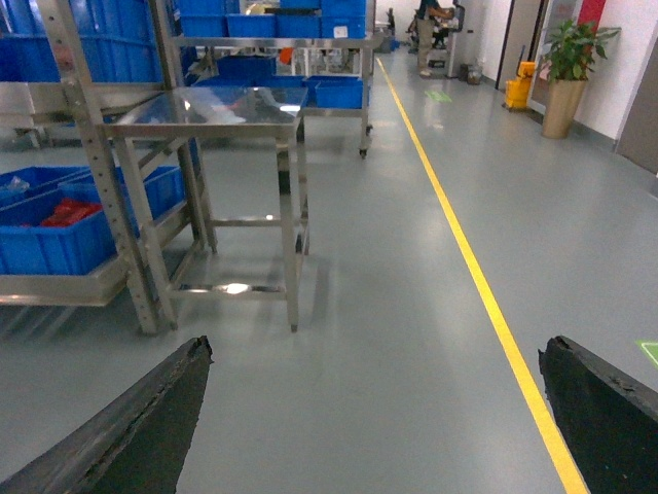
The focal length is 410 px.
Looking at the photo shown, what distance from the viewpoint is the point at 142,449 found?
71mm

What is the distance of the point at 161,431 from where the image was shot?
0.077m

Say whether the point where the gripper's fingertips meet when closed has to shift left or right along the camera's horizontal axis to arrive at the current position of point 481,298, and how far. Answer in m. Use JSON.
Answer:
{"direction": "right", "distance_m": 0.614}

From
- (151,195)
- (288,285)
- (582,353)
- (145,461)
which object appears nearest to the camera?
(145,461)

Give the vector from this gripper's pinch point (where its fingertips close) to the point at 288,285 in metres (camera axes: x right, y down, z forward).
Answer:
(-0.178, 0.081, 1.362)

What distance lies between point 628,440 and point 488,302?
1.785 meters

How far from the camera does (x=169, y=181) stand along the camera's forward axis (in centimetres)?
190.9

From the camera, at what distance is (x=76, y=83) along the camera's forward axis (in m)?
1.067

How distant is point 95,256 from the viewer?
4.347 feet

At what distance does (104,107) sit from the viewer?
3.929 feet

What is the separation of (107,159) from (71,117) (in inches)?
5.27

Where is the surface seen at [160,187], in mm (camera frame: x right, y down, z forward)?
(-779, -305, 1830)

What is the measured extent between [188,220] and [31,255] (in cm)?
80.1

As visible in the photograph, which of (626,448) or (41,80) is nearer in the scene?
(626,448)

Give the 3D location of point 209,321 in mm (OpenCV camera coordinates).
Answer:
(-501, 258, 1627)

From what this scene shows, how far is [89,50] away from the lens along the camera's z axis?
4.431 ft

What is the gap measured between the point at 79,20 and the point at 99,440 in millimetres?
1679

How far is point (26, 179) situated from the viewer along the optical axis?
2007 millimetres

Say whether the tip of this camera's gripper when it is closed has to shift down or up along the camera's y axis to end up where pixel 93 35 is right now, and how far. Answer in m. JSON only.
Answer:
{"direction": "up", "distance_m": 0.740}

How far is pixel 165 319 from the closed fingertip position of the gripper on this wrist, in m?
1.681

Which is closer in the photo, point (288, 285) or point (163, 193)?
point (288, 285)

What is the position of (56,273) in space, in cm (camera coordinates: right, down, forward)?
(-86.2, 5.2, 126.3)

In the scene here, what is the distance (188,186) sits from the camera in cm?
189.0

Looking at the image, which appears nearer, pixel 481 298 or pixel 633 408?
pixel 633 408

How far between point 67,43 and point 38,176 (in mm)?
1327

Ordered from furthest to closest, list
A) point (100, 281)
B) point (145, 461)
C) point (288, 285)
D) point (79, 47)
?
point (288, 285), point (100, 281), point (79, 47), point (145, 461)

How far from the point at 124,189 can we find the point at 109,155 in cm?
13.4
